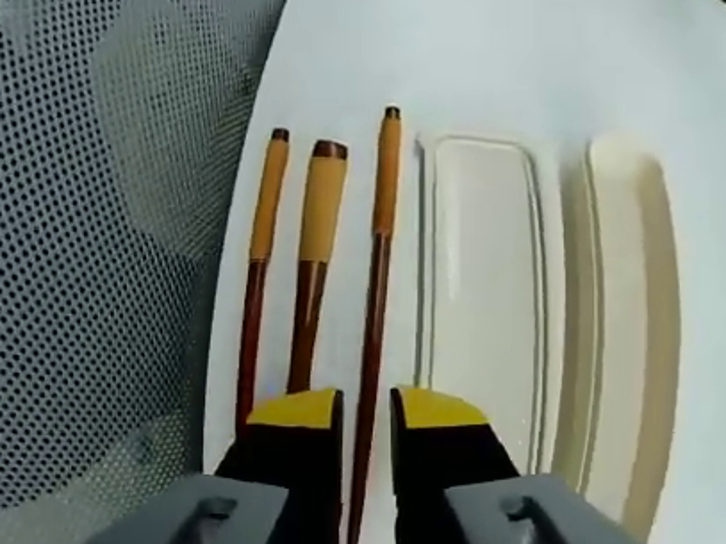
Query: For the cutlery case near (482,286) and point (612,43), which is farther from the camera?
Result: point (612,43)
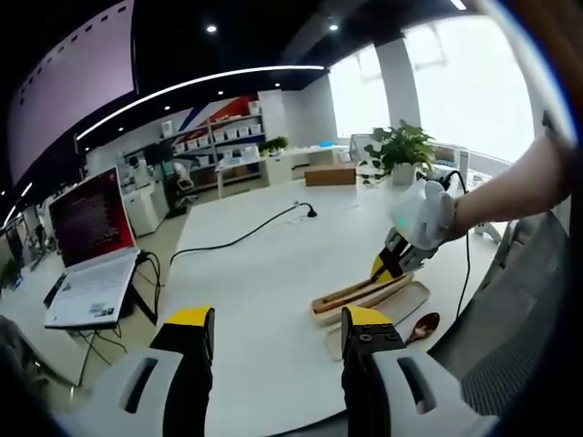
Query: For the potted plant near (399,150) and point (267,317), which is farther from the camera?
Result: potted plant near (399,150)
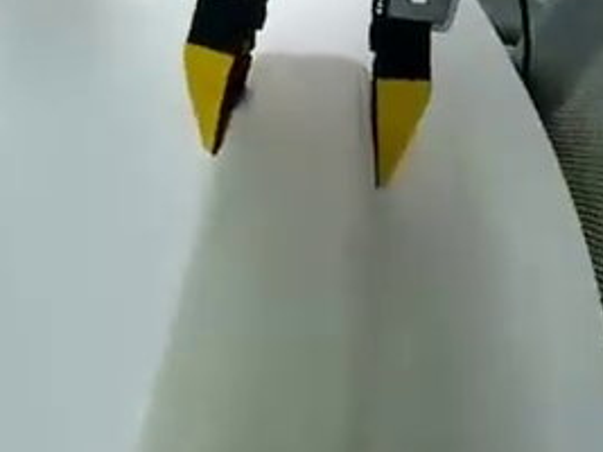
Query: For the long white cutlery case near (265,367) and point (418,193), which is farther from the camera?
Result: point (418,193)
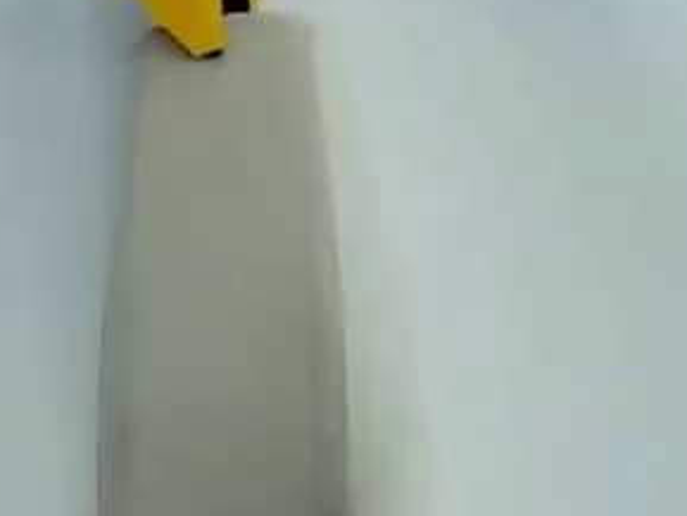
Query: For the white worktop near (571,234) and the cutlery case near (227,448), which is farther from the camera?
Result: white worktop
